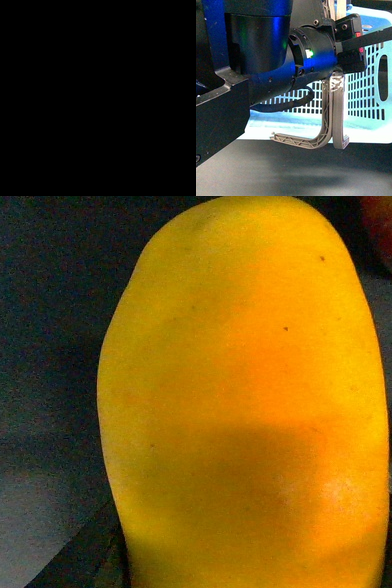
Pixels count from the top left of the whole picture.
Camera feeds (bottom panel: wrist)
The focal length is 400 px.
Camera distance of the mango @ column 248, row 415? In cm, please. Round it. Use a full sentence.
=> The mango @ column 248, row 415 is at a depth of 7 centimeters.
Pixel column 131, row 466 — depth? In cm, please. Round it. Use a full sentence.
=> The camera sees pixel column 131, row 466 at a depth of 7 centimeters.
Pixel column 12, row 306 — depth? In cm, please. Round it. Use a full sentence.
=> Pixel column 12, row 306 has a depth from the camera of 13 centimeters.
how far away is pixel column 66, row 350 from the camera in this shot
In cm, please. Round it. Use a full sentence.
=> The distance from the camera to pixel column 66, row 350 is 13 centimeters.
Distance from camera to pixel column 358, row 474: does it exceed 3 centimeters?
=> Yep
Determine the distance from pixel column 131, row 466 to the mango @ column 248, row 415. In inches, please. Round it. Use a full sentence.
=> The distance separating pixel column 131, row 466 and the mango @ column 248, row 415 is roughly 1 inch.
